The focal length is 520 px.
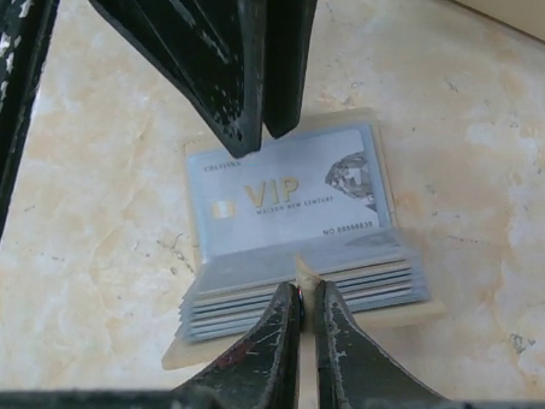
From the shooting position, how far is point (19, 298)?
27.2 cm

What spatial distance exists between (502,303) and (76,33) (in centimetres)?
27.8

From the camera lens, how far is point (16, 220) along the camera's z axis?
285mm

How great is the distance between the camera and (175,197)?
27.8 cm

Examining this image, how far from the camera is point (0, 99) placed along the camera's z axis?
0.307 m

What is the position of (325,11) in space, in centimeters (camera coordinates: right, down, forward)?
(3.1, -11.1, 30.2)

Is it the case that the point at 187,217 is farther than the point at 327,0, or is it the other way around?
the point at 327,0

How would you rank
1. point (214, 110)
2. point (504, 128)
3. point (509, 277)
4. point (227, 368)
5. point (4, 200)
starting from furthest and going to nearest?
point (4, 200), point (504, 128), point (509, 277), point (214, 110), point (227, 368)

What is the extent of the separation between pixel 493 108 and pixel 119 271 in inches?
8.43

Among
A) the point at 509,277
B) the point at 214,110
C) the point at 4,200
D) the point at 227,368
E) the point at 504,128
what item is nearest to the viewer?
the point at 227,368

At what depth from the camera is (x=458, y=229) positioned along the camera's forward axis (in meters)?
0.256

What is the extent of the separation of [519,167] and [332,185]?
0.099 m

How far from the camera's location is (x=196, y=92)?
7.31 inches

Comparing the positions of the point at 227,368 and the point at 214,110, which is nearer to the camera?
the point at 227,368

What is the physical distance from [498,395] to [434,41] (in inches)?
7.51

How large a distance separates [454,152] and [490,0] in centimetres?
8.4

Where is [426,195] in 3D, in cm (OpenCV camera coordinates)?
(8.0, -0.5, 26.3)

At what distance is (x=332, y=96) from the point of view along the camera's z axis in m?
0.285

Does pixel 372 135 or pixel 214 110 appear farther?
pixel 372 135

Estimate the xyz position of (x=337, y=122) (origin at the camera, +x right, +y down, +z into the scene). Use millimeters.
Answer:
(35, -44, 280)

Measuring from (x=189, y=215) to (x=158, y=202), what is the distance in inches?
0.74

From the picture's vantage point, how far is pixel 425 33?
291 millimetres

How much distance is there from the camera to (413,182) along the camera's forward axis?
266 mm
